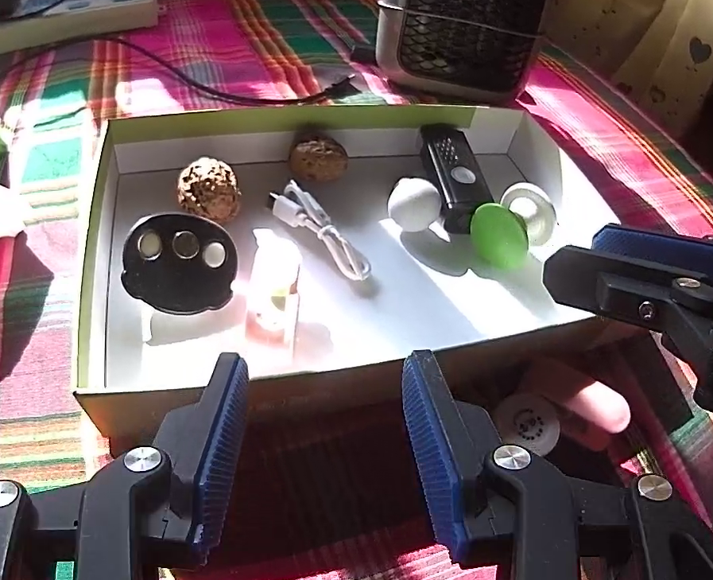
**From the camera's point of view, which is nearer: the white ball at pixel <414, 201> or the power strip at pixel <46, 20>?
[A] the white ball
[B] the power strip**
A

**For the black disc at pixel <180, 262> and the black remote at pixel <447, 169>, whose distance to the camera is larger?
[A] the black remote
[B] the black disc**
A

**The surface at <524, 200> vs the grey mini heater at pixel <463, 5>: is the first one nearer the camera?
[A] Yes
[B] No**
A

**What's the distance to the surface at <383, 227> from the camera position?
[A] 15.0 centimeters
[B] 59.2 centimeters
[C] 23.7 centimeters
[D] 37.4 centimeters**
C

